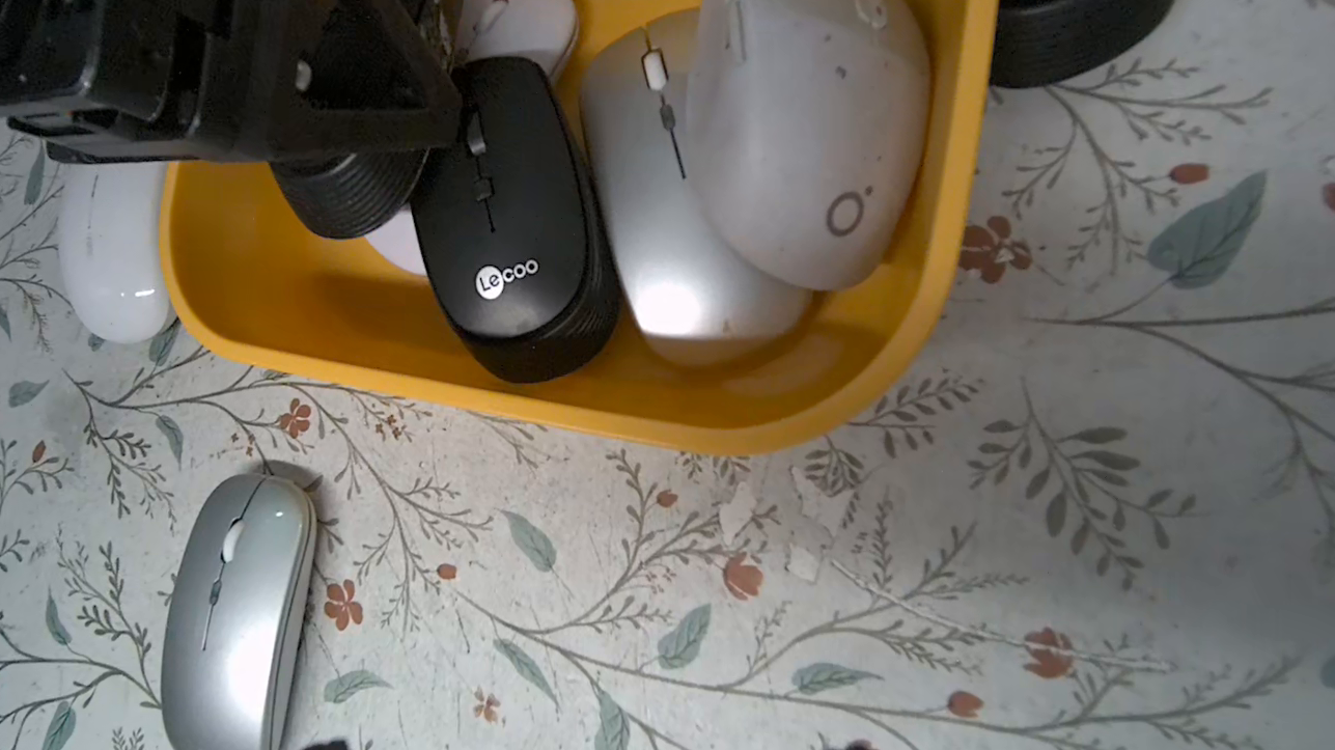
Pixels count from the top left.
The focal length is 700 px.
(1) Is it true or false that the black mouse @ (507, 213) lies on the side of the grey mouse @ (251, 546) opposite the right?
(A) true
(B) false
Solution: B
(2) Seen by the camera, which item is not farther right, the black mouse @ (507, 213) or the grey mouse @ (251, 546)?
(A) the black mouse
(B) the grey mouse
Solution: B
